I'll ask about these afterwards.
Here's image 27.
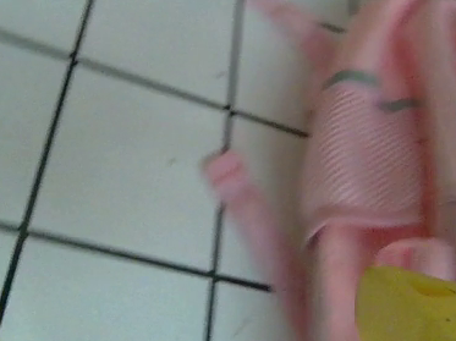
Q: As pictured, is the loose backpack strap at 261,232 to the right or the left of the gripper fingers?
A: right
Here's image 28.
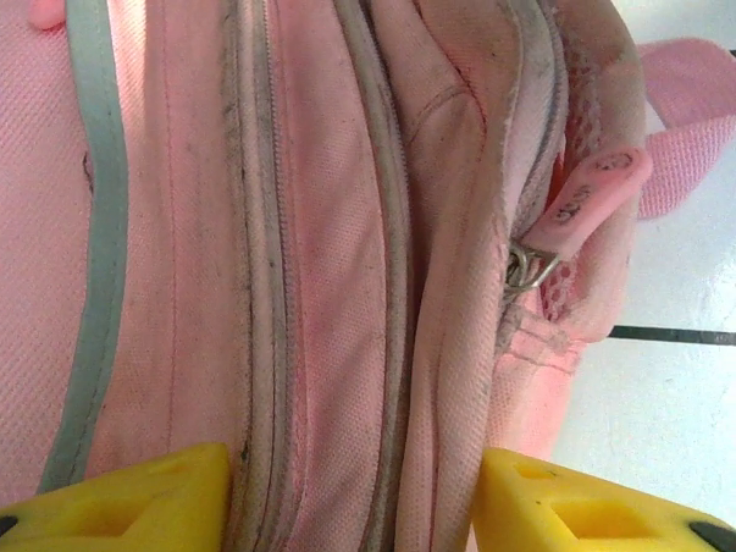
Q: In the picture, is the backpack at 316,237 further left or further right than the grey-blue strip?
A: right
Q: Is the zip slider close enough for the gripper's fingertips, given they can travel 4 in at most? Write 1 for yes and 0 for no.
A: 1
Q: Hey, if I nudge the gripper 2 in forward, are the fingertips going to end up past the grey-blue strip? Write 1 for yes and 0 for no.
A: 0
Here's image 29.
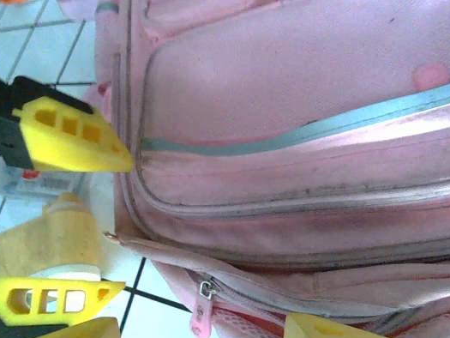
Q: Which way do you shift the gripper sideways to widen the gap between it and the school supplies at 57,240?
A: right
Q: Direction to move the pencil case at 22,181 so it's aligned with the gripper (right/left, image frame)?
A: right
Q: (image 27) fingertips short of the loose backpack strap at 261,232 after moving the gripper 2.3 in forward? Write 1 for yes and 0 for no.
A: 1
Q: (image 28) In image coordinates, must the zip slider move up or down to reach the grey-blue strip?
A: up
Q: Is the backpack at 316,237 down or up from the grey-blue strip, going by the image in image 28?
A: down
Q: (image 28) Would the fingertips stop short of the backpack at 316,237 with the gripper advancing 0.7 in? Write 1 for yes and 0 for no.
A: 1
